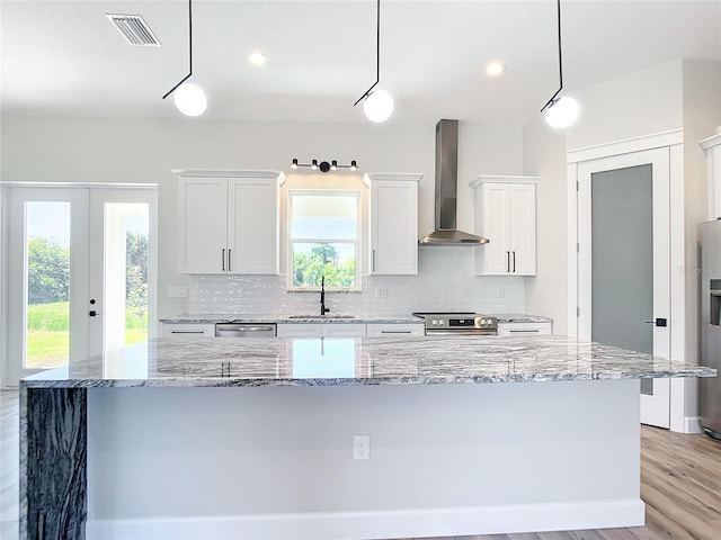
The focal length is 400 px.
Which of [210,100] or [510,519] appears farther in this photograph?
[210,100]

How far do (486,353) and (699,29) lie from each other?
2981 millimetres

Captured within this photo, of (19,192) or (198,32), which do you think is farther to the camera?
(19,192)

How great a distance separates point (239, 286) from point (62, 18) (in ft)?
8.68

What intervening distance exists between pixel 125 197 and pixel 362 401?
3.97m

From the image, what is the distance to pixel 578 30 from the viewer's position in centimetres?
285

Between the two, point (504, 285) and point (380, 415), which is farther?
point (504, 285)

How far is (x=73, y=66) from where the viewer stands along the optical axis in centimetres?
331

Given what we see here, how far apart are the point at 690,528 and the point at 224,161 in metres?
4.72

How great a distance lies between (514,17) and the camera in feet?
8.84

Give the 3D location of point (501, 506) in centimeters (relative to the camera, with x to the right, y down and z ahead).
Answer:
(70, 117, 196)

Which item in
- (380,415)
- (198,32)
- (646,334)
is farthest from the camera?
(646,334)

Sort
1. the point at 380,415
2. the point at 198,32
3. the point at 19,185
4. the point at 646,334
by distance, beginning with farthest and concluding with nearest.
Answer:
the point at 19,185, the point at 646,334, the point at 198,32, the point at 380,415

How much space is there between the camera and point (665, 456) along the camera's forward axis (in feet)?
9.25

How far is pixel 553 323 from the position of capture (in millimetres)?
4047

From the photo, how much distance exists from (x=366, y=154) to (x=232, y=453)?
11.5 feet

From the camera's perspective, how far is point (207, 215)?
404 centimetres

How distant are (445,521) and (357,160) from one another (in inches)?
142

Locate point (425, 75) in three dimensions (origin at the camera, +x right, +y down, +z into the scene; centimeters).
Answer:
(56, -169, 346)

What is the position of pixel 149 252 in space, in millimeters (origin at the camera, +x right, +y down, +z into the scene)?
(-2388, -197, 4504)

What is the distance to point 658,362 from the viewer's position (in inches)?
69.0

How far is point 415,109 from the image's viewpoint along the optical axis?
4160 mm

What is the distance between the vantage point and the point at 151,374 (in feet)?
5.08
